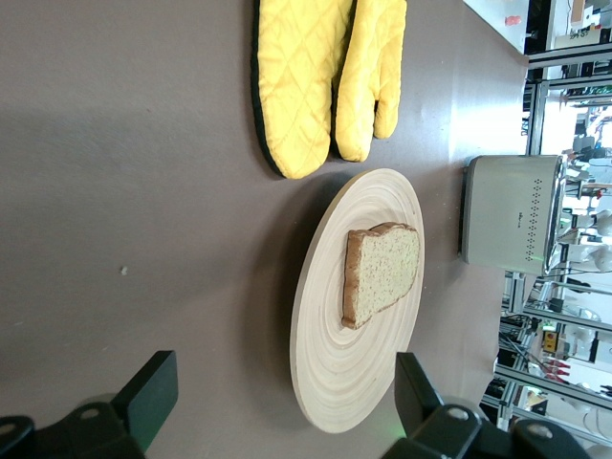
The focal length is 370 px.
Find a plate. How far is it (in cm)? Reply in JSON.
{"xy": [342, 367], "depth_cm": 43.6}
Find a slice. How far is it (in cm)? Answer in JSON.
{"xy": [381, 265], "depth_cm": 44.7}
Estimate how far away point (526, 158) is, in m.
0.75
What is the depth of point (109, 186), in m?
0.22
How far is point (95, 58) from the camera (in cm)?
20.7
